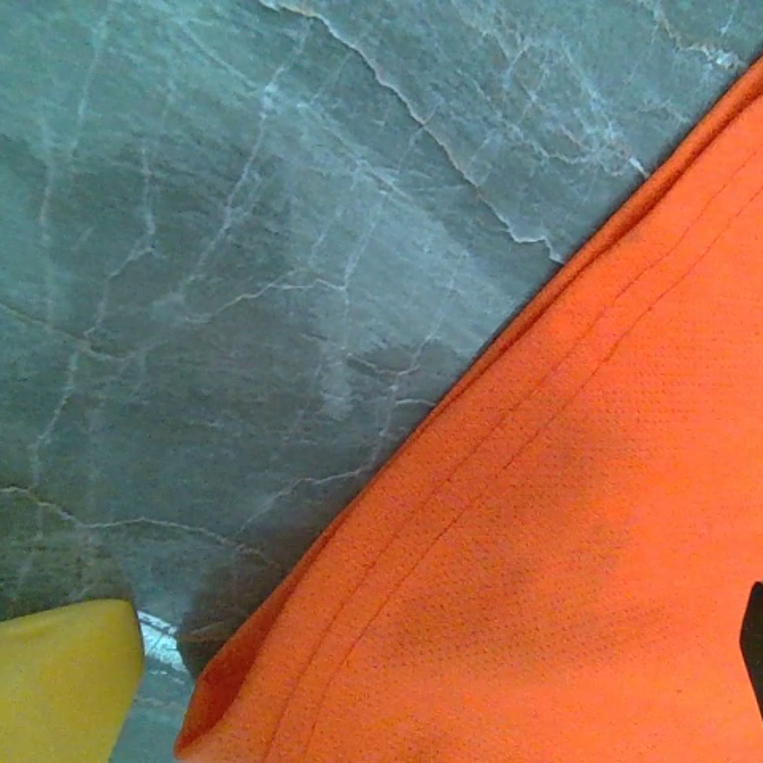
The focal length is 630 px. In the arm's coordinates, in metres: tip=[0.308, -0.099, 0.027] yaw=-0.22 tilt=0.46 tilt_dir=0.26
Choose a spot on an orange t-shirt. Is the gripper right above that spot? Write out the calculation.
Orange t-shirt: at (708, 417)
Going straight down, the gripper lands at: (403, 567)
Gap right in the picture ≈ 0.066 m
Gap up in the picture ≈ 0.018 m
Picture right, in the arm's axes = (cos(yaw), sin(yaw)) = (cos(-0.22), sin(-0.22)) = (0.976, -0.218)
Picture up, in the arm's axes = (-sin(yaw), cos(yaw)) = (0.218, 0.976)
Move = gap right · picture right + gap up · picture up = 0.066 · (0.976, -0.218) + 0.018 · (0.218, 0.976) = (0.068, 0.003) m
Goal = tip + move = (0.308, -0.099) + (0.068, 0.003) = (0.376, -0.096) m
Length of the move = √(0.068² + 0.003²) = 0.068 m
Lined up (within 0.02 m)? 0.068 ≥ 0.02, so no
